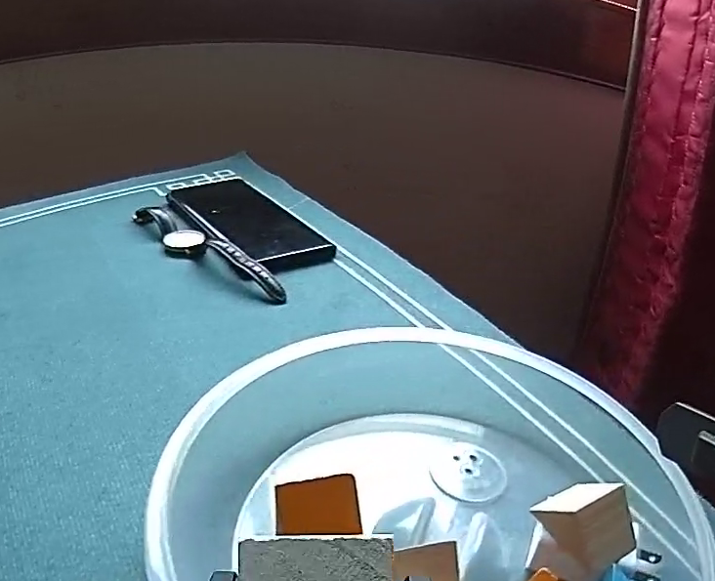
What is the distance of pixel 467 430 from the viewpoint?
0.292m

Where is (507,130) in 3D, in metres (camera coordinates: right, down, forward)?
(0.187, -0.207, 0.727)

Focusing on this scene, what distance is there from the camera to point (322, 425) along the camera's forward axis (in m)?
0.281

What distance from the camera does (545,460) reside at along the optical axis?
0.279 m

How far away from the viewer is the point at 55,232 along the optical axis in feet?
1.476

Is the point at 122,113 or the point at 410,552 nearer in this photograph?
the point at 410,552

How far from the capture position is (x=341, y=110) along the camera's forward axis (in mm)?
723

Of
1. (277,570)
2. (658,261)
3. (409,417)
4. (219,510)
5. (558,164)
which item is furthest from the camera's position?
(558,164)

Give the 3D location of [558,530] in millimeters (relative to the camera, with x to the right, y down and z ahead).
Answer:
(78, 88, 208)

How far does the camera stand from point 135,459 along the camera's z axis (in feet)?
0.825

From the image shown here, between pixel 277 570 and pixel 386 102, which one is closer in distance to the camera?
pixel 277 570

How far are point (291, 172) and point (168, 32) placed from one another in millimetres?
241

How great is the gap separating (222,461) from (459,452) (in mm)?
112

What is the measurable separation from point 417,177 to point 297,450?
54.7 cm

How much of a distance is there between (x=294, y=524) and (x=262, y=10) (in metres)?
0.642

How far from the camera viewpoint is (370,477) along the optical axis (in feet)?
0.842

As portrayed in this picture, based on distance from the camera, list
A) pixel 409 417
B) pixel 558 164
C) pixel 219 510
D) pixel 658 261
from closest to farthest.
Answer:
pixel 219 510 → pixel 409 417 → pixel 658 261 → pixel 558 164

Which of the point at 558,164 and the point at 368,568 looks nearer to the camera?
the point at 368,568

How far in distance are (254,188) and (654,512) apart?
41.1cm

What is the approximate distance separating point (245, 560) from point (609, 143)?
0.758 m

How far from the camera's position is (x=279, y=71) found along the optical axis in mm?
702

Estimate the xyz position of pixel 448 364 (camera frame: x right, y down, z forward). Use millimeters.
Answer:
(46, 37, 302)

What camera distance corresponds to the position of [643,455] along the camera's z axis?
25.2 centimetres
